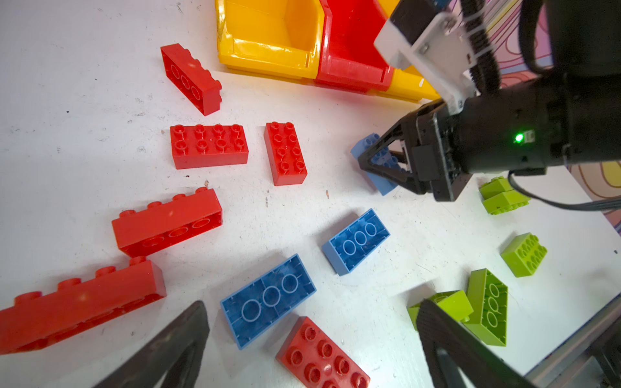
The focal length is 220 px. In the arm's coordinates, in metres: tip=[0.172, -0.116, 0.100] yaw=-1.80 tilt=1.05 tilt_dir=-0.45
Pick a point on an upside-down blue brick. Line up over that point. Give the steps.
Upside-down blue brick: at (269, 298)
Going straight down, the gripper lands at: (273, 322)
Offset right in the image ≈ -0.004 m
Offset up in the image ≈ 0.016 m
Image right, in the arm's axes = (cos(yaw), sin(yaw)) = (cos(-1.80), sin(-1.80)) = (-0.227, -0.974)
Image up, in the arm's axes = (-sin(yaw), cos(yaw)) = (0.974, -0.227)
Move = offset right · image right + offset up · image up = -0.004 · (-0.227, -0.974) + 0.016 · (0.974, -0.227) = (0.016, 0.000) m
Goal = tip + move = (0.172, -0.116) + (0.016, 0.000) = (0.188, -0.116) m
Length of the move = √(0.016² + 0.000²) = 0.016 m
Already lined up (within 0.02 m)? 0.016 < 0.02, so yes
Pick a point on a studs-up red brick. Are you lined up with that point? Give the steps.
Studs-up red brick: at (322, 356)
Going straight down, the gripper lands at: (273, 322)
Offset right in the image ≈ 0.037 m
Offset up in the image ≈ -0.019 m
Image right, in the arm's axes = (cos(yaw), sin(yaw)) = (cos(-1.80), sin(-1.80)) = (-0.227, -0.974)
Image up, in the arm's axes = (-sin(yaw), cos(yaw)) = (0.974, -0.227)
Move = offset right · image right + offset up · image up = 0.037 · (-0.227, -0.974) + (-0.019) · (0.974, -0.227) = (-0.027, -0.032) m
Goal = tip + move = (0.172, -0.116) + (-0.027, -0.032) = (0.145, -0.148) m
Length of the move = √((-0.027)² + (-0.032)²) = 0.042 m
Lined up (within 0.02 m)? 0.042 ≥ 0.02, so no
